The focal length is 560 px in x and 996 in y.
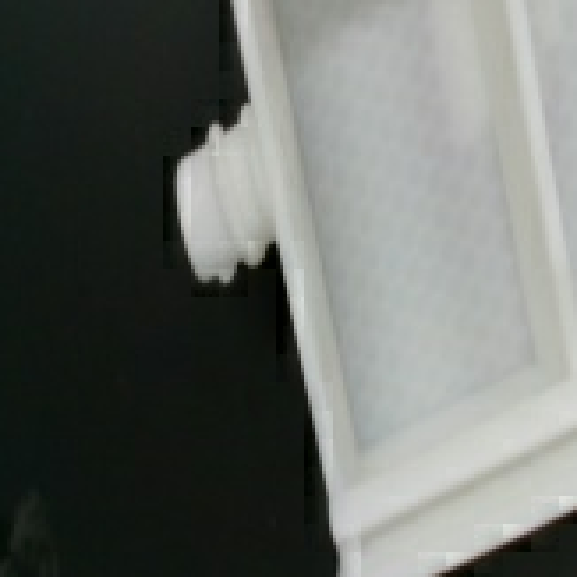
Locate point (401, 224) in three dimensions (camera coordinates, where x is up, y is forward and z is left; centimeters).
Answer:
(1.1, 17.6, -3.6)

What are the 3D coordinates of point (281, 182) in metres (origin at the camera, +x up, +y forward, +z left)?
(0.015, 0.136, 0.002)

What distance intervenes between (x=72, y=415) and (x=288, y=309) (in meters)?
0.080

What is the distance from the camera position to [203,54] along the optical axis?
0.183m

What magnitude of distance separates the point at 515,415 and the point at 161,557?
0.127 meters

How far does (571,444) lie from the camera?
0.126 meters

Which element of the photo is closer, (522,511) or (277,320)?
(522,511)

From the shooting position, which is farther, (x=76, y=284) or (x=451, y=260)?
(x=76, y=284)

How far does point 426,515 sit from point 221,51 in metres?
0.105

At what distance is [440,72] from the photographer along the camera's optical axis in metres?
0.170

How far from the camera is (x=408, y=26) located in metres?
0.171

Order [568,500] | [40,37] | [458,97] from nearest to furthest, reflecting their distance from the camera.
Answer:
[568,500] < [458,97] < [40,37]

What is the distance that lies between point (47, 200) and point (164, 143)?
0.142 ft

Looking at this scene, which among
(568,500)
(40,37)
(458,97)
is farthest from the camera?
(40,37)

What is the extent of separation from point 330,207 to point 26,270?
0.107 metres

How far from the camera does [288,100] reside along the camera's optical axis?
171mm

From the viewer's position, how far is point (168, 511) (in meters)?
0.199

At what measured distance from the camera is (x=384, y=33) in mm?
172

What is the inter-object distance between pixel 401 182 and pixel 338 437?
5.4 centimetres

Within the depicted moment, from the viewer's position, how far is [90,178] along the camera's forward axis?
193mm

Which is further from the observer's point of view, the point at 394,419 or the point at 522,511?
the point at 394,419

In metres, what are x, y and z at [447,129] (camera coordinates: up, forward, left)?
(0.028, 0.171, -0.049)

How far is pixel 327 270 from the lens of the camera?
182mm
